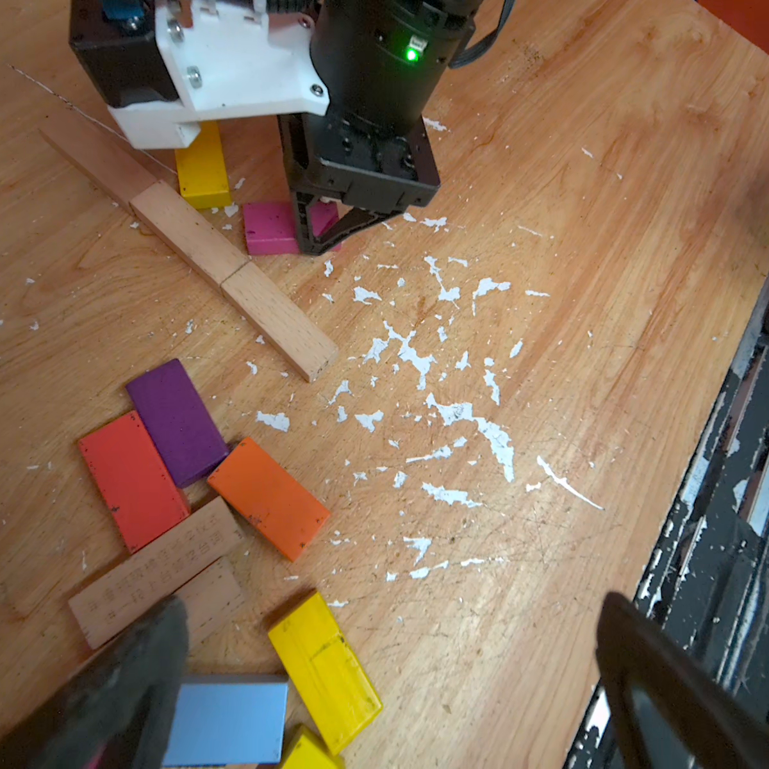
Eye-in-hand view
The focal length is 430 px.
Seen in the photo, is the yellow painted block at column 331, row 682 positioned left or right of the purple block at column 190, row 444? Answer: Right
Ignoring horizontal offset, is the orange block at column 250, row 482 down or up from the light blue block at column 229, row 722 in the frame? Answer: Up
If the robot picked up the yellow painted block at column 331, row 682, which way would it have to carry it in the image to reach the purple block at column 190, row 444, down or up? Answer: Up
